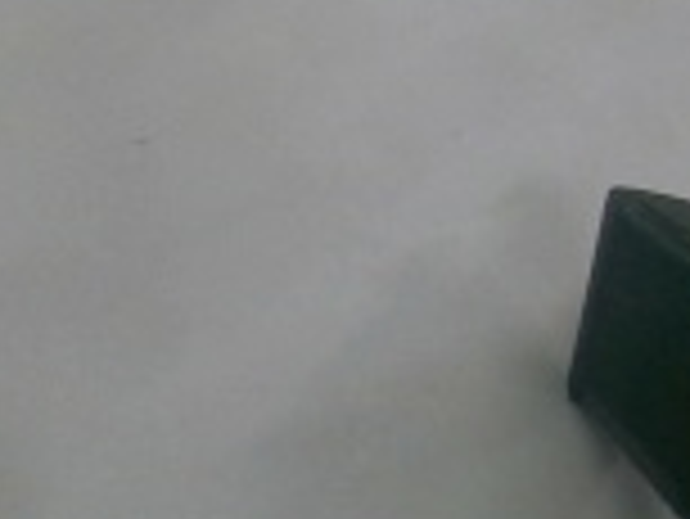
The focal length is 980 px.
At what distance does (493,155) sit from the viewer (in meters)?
0.12

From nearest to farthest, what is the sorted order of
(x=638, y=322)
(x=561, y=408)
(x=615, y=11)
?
1. (x=638, y=322)
2. (x=561, y=408)
3. (x=615, y=11)

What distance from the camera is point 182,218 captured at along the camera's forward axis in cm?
11.0

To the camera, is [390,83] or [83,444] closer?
[83,444]

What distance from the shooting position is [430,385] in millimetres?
108

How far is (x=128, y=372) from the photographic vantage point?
101mm

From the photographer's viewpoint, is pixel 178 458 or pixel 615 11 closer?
pixel 178 458

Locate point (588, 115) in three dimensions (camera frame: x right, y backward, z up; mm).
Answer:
(28, -127, 17)

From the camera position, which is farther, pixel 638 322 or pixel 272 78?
pixel 272 78

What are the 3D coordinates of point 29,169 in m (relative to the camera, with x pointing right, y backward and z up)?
(-0.036, -0.108, 0.010)

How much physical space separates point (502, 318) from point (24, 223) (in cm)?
5.4

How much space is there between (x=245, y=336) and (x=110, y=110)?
3.2cm

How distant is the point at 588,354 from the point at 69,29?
2.75 inches

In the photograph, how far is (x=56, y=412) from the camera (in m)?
0.10

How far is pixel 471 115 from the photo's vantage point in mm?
123

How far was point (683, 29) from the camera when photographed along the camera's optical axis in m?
0.14

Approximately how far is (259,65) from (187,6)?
12 millimetres

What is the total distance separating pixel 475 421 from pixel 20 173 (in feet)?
0.19

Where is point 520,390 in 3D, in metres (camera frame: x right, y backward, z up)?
(0.018, -0.110, -0.014)

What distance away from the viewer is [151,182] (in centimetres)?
11.1

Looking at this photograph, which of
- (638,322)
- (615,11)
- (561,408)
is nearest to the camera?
(638,322)

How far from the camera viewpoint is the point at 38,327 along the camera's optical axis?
101mm
